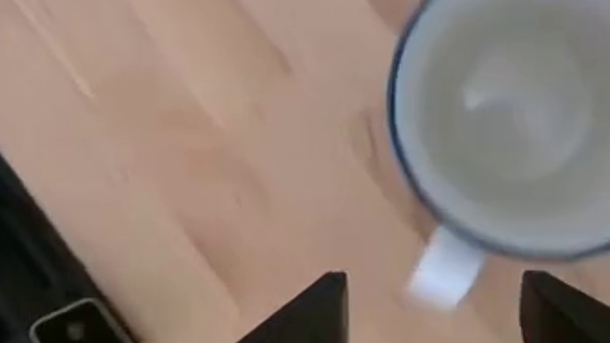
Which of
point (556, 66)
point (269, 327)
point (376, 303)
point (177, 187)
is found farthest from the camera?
point (177, 187)

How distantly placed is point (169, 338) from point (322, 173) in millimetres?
114

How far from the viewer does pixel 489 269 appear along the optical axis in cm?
25.2

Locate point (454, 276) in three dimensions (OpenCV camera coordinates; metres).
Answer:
(0.043, 0.030, 0.165)

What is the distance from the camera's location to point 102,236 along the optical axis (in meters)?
0.307

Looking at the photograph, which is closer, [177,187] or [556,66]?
[556,66]

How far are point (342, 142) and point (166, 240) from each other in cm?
10.0

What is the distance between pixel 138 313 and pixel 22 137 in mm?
105

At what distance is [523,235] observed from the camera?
0.147m

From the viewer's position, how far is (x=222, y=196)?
0.287 m

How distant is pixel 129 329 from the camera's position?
0.306 metres

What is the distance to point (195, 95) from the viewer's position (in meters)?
0.288

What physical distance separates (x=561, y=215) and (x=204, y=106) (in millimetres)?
186

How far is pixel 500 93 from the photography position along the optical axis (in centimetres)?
24.7

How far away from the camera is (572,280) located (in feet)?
0.795

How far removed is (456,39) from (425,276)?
0.068 m

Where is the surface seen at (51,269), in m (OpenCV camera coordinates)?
(-0.123, 0.049, 0.307)

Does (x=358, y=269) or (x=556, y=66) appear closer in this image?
(x=556, y=66)

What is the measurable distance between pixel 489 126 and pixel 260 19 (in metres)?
0.114

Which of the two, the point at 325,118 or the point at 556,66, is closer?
the point at 556,66

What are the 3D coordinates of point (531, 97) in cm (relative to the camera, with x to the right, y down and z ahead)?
(9.7, -3.2, 24.4)

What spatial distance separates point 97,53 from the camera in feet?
0.988

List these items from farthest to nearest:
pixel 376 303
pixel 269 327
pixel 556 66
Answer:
pixel 376 303 → pixel 556 66 → pixel 269 327
